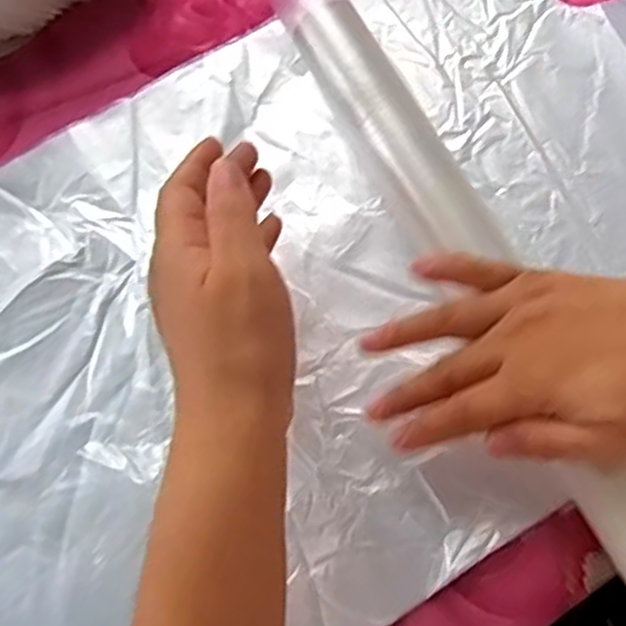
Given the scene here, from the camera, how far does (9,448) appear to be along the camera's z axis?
16.11 inches

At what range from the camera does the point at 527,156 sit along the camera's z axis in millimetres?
391

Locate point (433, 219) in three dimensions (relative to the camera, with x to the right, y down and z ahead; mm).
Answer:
(60, -47, 364)

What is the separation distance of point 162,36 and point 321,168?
130 millimetres

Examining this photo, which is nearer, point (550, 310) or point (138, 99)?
point (550, 310)

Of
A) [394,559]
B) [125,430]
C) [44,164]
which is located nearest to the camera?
[394,559]

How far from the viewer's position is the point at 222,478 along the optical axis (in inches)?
10.78

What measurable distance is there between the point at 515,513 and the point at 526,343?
98 mm

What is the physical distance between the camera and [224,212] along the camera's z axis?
0.951ft

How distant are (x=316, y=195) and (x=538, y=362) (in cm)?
16.3

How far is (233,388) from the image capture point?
27.8cm

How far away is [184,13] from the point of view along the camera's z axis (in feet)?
1.456

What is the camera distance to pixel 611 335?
0.948 feet

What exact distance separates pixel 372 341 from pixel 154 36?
23.6cm

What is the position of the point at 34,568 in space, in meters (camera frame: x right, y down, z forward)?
(-0.126, 0.116, 0.390)

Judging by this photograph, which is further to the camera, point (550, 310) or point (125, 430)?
point (125, 430)

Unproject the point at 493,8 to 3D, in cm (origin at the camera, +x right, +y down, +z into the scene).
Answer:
(10.5, -17.9, 41.2)

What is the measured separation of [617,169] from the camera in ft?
1.251

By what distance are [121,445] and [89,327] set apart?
0.065 meters

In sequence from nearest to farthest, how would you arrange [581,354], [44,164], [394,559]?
[581,354], [394,559], [44,164]

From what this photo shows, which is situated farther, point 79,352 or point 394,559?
point 79,352

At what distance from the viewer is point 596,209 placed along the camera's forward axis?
379mm

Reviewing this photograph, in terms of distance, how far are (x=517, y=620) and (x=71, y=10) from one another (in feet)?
1.366
